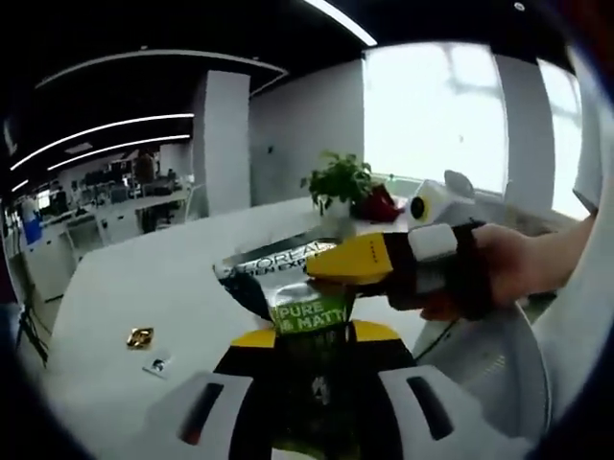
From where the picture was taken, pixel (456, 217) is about 15 cm away.
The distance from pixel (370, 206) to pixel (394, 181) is 147 cm.
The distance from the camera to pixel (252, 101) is 335 cm.
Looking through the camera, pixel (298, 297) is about 11 cm away.
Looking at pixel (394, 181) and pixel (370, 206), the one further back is pixel (394, 181).
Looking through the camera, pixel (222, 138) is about 253 cm away.
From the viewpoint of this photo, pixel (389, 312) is 38 cm away.
